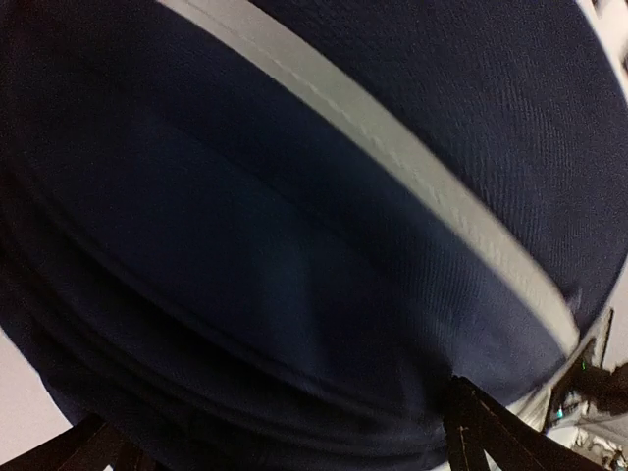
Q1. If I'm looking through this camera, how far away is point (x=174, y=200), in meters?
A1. Around 0.073m.

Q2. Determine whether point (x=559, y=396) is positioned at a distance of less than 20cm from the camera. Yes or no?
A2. no

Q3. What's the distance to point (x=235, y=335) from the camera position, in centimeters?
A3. About 7.7cm from the camera.

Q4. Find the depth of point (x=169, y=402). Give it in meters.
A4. 0.075m.

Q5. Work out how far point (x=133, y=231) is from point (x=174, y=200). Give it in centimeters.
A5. That's roughly 1.2cm.

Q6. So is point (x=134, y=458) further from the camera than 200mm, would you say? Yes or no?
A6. no

